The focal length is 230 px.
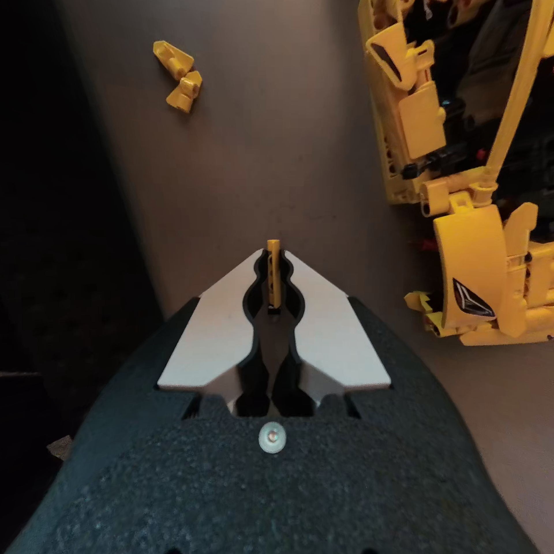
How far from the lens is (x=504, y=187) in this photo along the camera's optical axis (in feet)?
0.321

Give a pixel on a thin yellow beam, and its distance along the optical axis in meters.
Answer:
[273,269], 0.139 meters

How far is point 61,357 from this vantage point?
0.162 metres

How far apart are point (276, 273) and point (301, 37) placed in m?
0.130

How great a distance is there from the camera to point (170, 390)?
2.49 inches

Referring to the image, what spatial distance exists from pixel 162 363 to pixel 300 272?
0.223 feet

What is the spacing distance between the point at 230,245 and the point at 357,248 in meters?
0.084

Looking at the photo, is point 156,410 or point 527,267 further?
point 527,267

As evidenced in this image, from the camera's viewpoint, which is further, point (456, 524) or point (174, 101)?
point (174, 101)

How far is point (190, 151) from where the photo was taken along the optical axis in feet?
0.472

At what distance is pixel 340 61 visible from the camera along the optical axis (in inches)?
5.02

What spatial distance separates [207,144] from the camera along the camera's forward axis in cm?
14.2

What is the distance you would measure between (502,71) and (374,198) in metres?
0.072

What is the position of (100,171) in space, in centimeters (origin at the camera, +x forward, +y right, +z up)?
(14.0, -10.6, 6.3)

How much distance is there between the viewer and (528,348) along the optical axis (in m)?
0.157

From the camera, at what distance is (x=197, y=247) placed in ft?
0.517

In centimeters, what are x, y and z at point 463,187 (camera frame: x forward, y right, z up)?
(10.0, 8.0, 3.8)

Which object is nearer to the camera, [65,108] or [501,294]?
[501,294]
